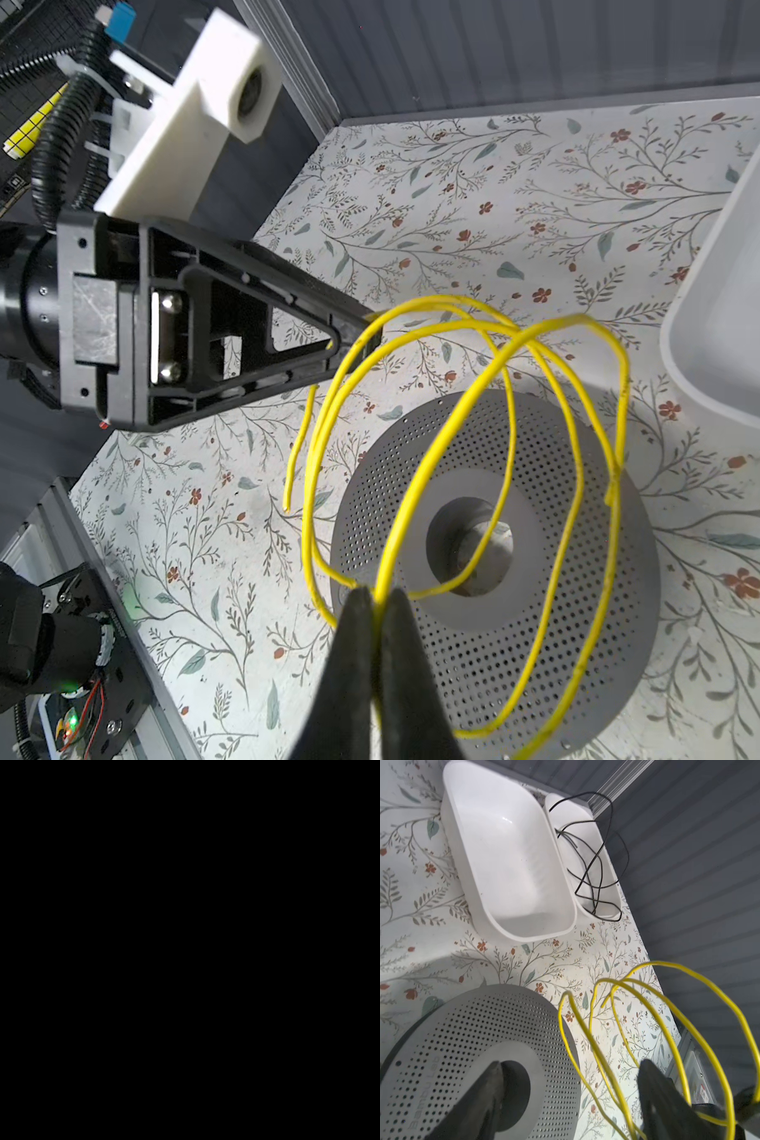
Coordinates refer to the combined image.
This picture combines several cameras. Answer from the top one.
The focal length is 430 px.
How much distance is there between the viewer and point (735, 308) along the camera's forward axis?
31.0 cm

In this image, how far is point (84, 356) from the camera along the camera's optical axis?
0.468 feet

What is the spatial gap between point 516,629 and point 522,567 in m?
0.030

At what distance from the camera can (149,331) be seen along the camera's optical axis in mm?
141

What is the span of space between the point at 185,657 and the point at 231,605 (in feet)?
0.199

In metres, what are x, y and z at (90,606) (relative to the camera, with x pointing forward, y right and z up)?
(0.483, -0.326, -0.238)

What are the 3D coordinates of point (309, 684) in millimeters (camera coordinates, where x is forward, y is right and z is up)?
(339, -56, -223)

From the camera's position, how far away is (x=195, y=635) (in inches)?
16.07

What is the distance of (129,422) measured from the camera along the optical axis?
14.5 centimetres

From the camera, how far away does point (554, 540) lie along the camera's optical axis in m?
0.242

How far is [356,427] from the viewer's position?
430 millimetres

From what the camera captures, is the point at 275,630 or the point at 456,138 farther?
the point at 456,138

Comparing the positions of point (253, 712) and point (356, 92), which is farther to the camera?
point (356, 92)

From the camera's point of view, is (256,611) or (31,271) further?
(256,611)

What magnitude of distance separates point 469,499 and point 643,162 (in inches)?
14.07

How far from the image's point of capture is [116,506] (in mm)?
554

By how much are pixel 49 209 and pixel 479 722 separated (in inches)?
11.29
